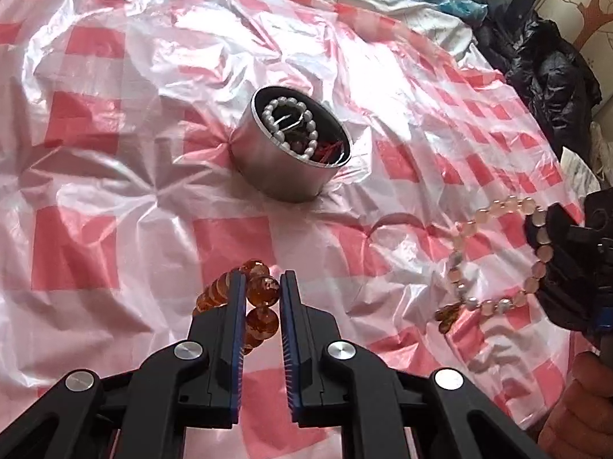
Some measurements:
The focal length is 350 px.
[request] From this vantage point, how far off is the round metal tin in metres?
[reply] 0.280 m
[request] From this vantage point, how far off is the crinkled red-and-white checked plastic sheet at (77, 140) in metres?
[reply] 0.227 m
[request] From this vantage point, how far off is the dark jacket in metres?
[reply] 0.762 m
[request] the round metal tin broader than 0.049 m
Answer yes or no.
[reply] yes
